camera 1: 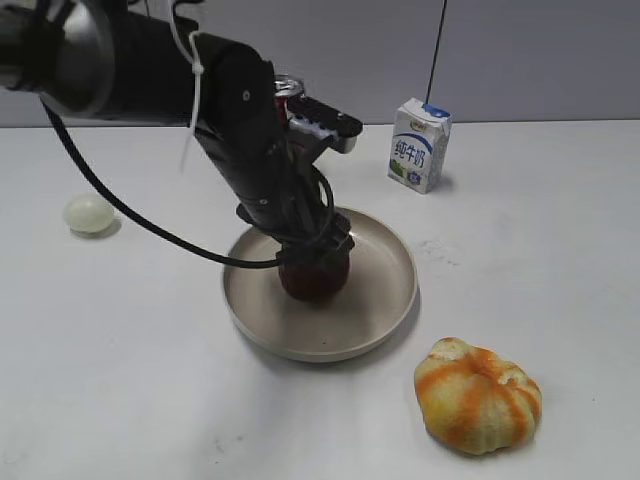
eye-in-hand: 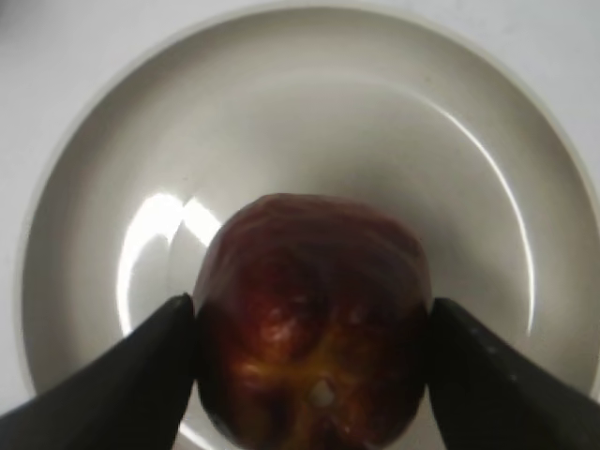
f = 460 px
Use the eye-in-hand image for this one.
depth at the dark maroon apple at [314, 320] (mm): 93
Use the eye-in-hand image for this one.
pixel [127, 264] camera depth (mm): 177
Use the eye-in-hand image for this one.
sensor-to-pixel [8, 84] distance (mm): 184
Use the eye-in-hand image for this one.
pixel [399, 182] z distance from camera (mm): 190
